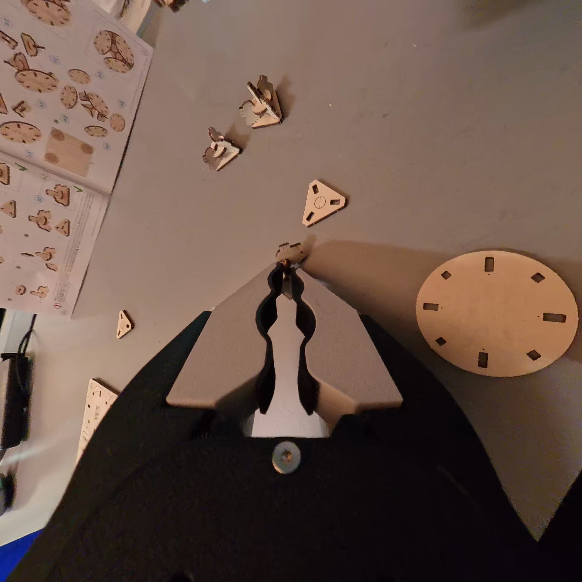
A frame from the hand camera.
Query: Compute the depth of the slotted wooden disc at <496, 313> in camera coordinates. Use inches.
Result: 4.1 inches
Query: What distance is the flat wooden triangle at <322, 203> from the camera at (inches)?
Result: 6.0 inches
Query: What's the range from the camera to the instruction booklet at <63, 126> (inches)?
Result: 10.6 inches
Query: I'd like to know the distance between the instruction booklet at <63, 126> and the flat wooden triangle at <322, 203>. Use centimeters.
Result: 32.1 centimeters
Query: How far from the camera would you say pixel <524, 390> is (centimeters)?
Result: 9.8 centimeters
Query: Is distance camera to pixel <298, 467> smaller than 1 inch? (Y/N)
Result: N
